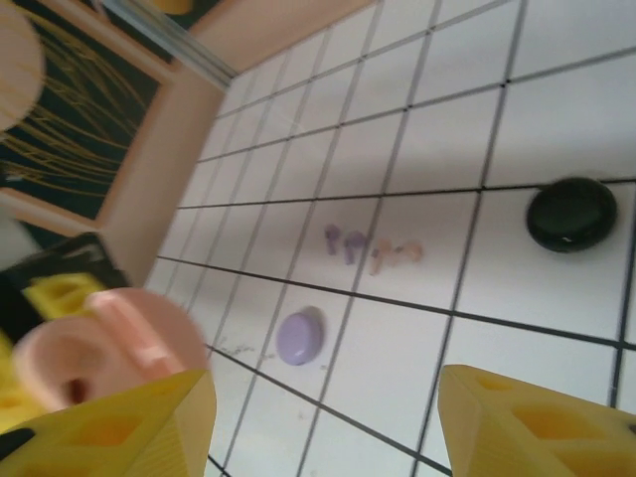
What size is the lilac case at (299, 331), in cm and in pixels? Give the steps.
Actual span: about 4.8 cm
Edge pixels: (299, 312), (299, 365)
Span in the image = 365 - 312 = 53 px
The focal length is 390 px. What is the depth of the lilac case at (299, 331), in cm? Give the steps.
Depth = focal length * actual span / span in the image = 390 * 4.8 / 53 = 35.3 cm
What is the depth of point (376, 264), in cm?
35.2
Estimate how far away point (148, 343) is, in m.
0.111
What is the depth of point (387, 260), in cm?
34.7
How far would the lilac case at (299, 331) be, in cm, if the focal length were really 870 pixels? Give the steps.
Depth = focal length * actual span / span in the image = 870 * 4.8 / 53 = 78.8 cm
